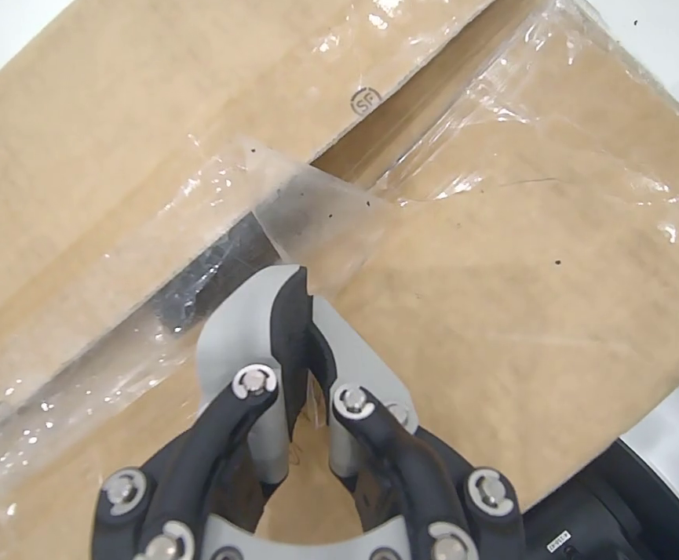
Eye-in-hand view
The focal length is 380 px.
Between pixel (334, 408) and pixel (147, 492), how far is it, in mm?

About 43 mm apart.

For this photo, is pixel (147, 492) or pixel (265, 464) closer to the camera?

Pretty sure it's pixel (147, 492).

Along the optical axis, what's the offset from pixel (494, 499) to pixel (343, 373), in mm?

Approximately 30 mm.

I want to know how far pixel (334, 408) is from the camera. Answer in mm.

Close to 87 mm.

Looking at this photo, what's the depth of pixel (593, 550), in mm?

Depth: 509 mm.

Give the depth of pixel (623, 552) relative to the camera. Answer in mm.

Maybe 493 mm.

